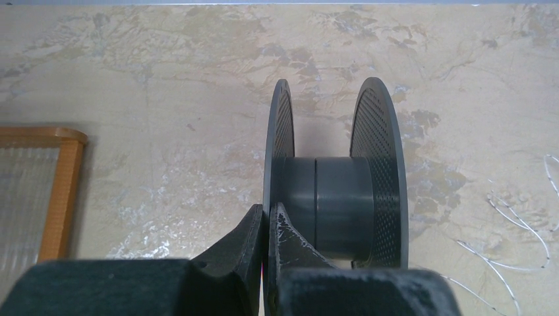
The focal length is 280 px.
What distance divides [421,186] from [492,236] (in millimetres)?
98

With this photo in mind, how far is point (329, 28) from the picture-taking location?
39.7 cm

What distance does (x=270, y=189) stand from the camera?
0.148 m

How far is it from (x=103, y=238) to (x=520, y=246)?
1.565 feet

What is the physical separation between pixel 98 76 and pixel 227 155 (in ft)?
0.658

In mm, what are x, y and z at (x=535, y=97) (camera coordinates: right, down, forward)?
(343, -87, 382)

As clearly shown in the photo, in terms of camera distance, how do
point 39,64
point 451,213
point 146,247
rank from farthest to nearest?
1. point 39,64
2. point 451,213
3. point 146,247

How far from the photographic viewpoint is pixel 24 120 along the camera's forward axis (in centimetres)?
34.3

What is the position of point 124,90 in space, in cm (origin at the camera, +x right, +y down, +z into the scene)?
(-20.4, -9.0, 35.9)

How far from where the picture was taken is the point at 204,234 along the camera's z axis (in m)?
0.316

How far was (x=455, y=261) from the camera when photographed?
1.049ft

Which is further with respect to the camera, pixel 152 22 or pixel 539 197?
pixel 152 22

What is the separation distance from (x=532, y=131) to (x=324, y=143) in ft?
0.911

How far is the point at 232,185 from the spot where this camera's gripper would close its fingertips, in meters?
0.191

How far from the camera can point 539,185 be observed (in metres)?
0.348

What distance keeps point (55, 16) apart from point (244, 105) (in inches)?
11.56

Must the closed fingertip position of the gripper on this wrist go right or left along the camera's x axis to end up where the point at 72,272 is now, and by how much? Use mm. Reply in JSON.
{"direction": "left", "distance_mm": 16}

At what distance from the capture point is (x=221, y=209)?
1.063ft

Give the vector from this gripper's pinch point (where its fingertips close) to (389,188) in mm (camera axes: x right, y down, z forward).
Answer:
(68, -9, 13)

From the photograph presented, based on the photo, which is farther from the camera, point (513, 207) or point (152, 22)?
point (152, 22)

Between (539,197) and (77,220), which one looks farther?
(539,197)

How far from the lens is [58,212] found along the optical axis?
291 mm

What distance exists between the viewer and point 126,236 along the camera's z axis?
0.312 meters

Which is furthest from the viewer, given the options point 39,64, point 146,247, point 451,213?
point 39,64

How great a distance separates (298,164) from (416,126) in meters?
0.237

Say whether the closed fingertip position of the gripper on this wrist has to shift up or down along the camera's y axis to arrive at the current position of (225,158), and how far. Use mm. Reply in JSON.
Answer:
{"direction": "up", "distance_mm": 28}

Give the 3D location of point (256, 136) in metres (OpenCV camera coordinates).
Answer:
(-0.033, -0.030, 0.350)
